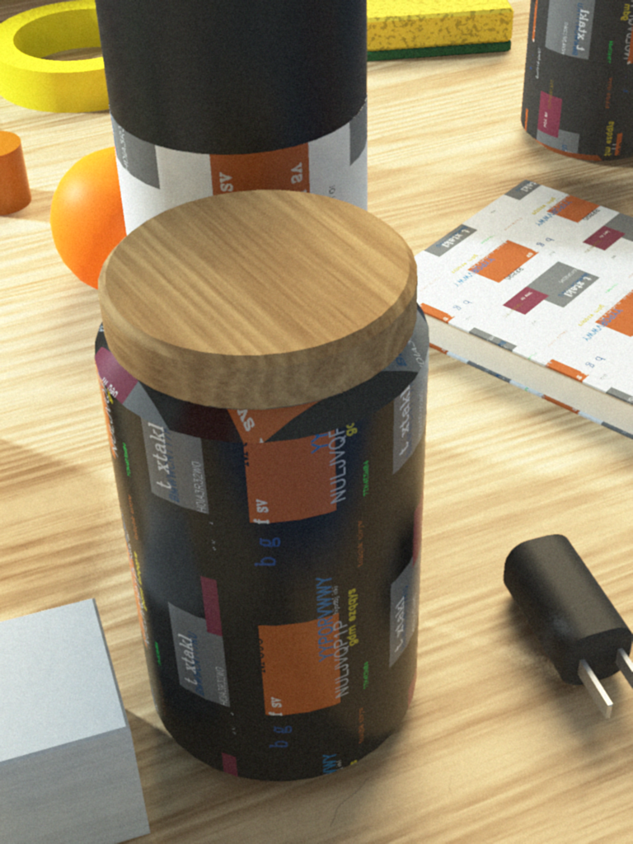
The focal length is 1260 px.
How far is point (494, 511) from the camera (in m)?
0.449
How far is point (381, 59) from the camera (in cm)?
74.7
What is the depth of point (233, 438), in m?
0.278
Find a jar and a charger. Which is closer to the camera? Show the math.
Jar: at (269, 473), depth ≈ 28.3 cm
Charger: at (569, 614), depth ≈ 38.2 cm
Comparison: 28.3 < 38.2
Closer: jar
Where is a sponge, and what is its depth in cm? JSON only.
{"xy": [437, 28], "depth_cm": 73.9}
